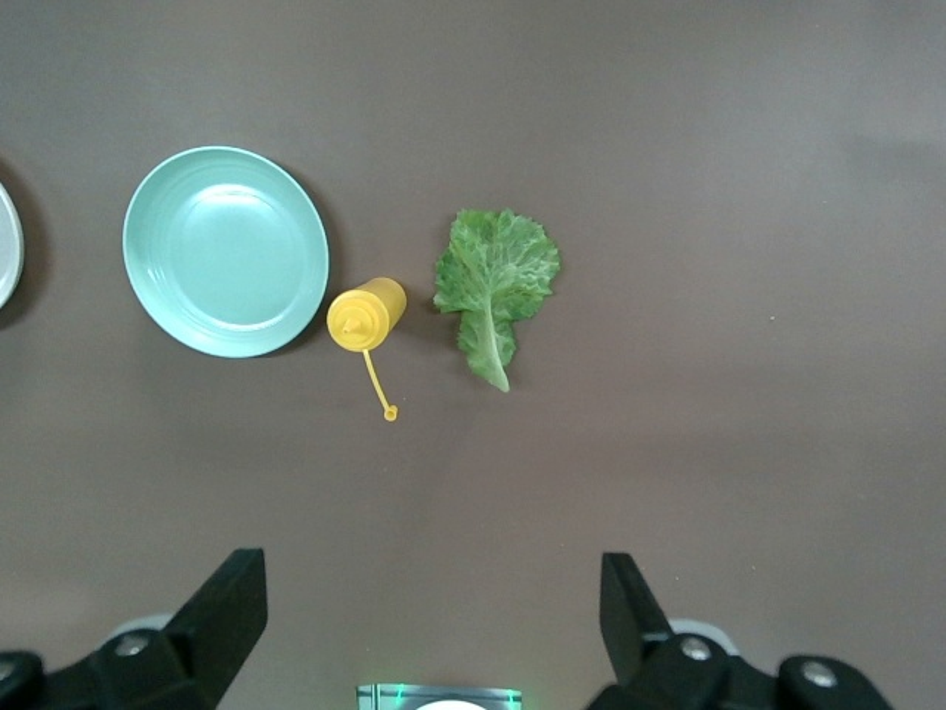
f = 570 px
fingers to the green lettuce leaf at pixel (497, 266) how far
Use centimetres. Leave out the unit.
41.2
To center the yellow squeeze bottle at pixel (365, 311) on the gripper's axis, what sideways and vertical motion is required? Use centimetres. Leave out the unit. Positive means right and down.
[-6.9, -6.3]
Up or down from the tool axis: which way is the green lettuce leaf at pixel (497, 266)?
up
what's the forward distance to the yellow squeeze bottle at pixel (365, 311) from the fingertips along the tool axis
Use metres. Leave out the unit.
0.271
